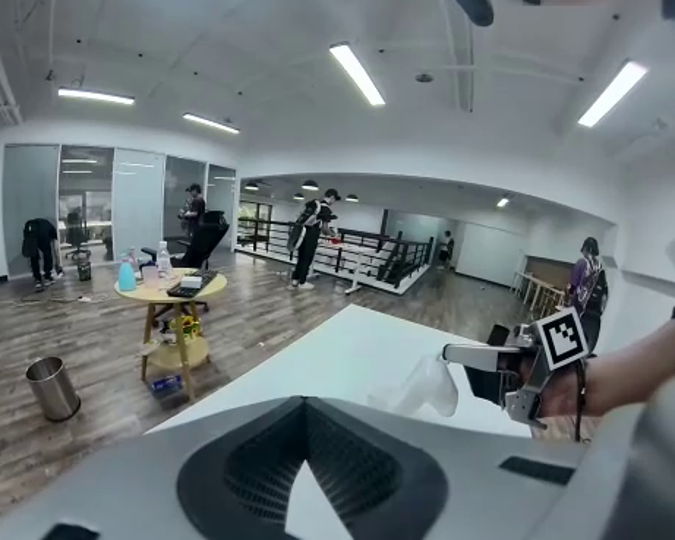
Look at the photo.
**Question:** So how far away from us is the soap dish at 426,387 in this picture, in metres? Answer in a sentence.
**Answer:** The distance from the camera to the soap dish at 426,387 is 0.29 m.

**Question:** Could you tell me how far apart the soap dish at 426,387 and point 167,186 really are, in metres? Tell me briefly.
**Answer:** Straight-line distance, the soap dish at 426,387 to point 167,186: 5.70 m.

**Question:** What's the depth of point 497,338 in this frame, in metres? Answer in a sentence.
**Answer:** The distance from the camera to point 497,338 comes out to 2.55 m.

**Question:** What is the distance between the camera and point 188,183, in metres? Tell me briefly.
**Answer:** The distance from the camera to point 188,183 is 4.34 m.

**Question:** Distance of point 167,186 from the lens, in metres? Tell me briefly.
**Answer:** Point 167,186 is at a depth of 3.95 m.

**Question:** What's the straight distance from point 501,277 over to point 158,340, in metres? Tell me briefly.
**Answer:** The distance of point 501,277 from point 158,340 is about 7.52 m.

